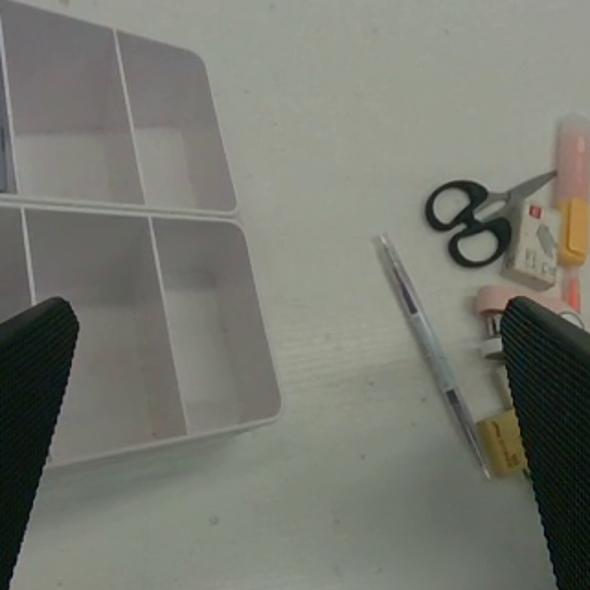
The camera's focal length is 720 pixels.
**Question:** What lateral offset separates the grey pen at (403, 283) from the gripper's fingertips in cm? Format: JSON Positive means right.
**Answer:** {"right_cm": 6.1}

**Question:** Compute the distance along the gripper's forward axis from the finger tips to the grey pen at (403, 283). Answer in cm. Format: JSON
**Answer:** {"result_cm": 18.0}

